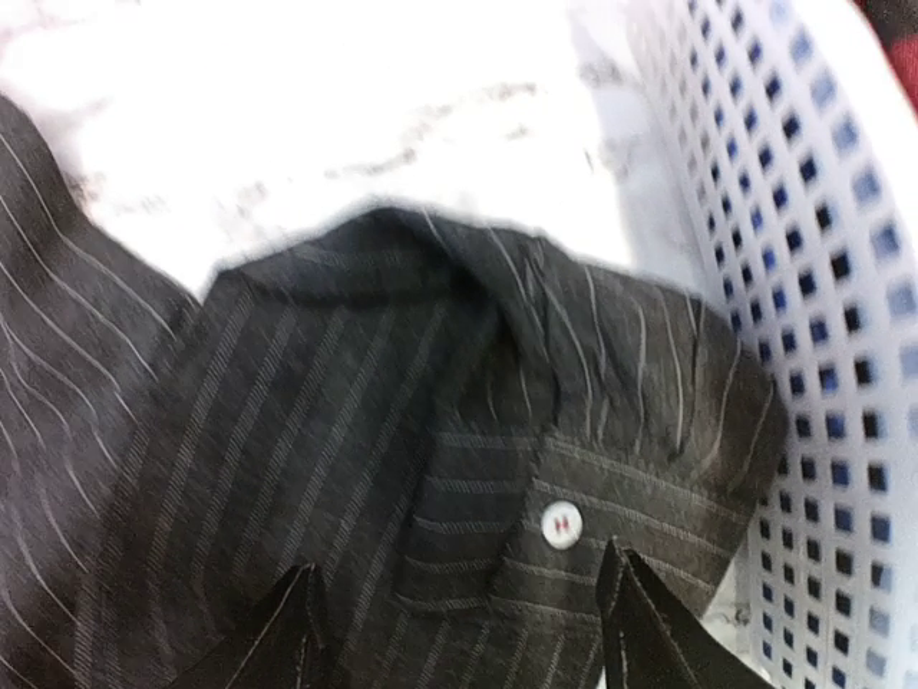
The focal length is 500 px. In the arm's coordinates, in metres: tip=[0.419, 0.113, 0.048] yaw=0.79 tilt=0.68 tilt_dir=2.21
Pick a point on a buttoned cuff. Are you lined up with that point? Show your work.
Buttoned cuff: at (574, 490)
Where the gripper would land if it went straight down: (440, 566)
Gap right in the picture ≈ 0.033 m
Gap up in the picture ≈ 0.019 m
Picture right, in the arm's axes = (cos(yaw), sin(yaw)) = (cos(0.79), sin(0.79)) = (0.704, 0.710)
Picture up, in the arm's axes = (-sin(yaw), cos(yaw)) = (-0.710, 0.704)
Move = gap right * picture right + gap up * picture up = 0.033 * (0.704, 0.710) + 0.019 * (-0.710, 0.704) = (0.010, 0.037) m
Target = tip + move = (0.419, 0.113) + (0.010, 0.037) = (0.429, 0.150) m
Length of the move = sqrt(0.010^2 + 0.037^2) = 0.038 m
Lined up (within 0.02 m)? 0.038 >= 0.02, so no
